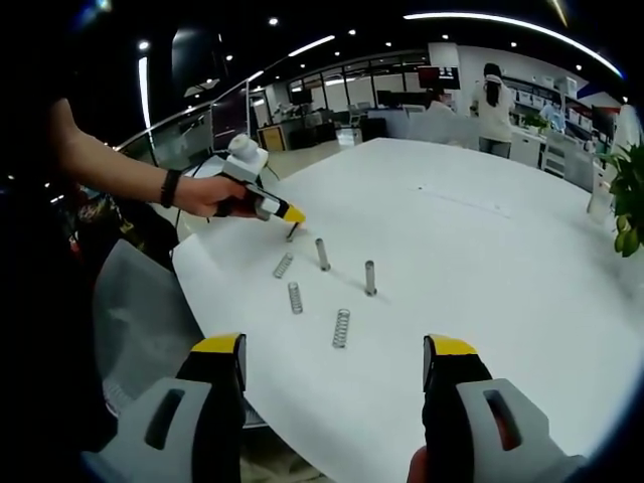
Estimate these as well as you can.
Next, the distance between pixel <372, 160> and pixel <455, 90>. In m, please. 2.779 m
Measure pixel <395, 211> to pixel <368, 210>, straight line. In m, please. 0.063 m
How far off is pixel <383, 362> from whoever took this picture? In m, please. 0.214 m
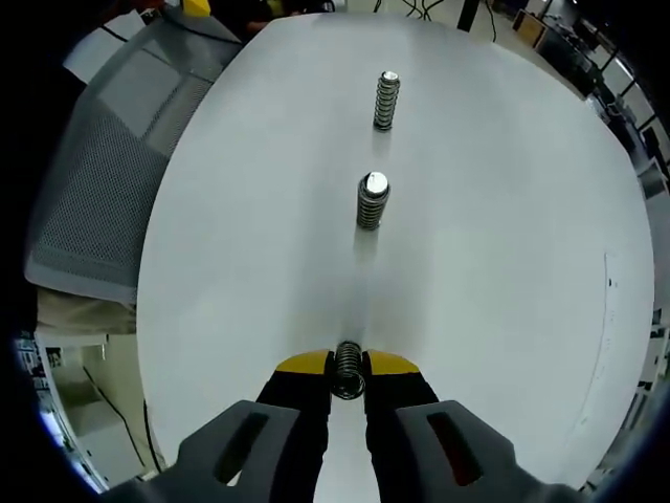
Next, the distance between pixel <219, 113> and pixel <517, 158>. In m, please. 0.327 m
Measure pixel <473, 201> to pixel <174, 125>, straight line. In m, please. 0.363 m
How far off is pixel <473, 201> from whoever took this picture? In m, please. 0.153 m
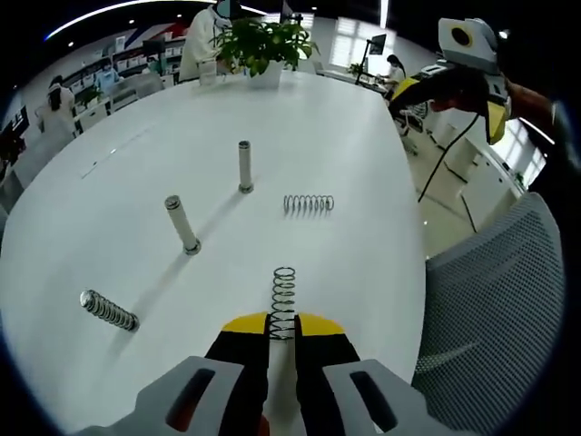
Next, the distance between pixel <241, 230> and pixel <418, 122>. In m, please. 3.210 m
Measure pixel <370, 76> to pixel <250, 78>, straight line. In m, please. 2.470 m
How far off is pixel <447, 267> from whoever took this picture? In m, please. 0.152 m
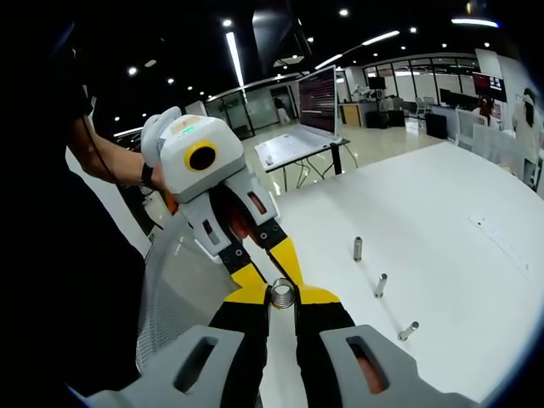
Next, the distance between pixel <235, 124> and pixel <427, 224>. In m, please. 6.141 m
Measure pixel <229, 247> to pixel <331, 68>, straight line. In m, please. 0.554 m
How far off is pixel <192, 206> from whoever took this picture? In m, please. 0.156 m
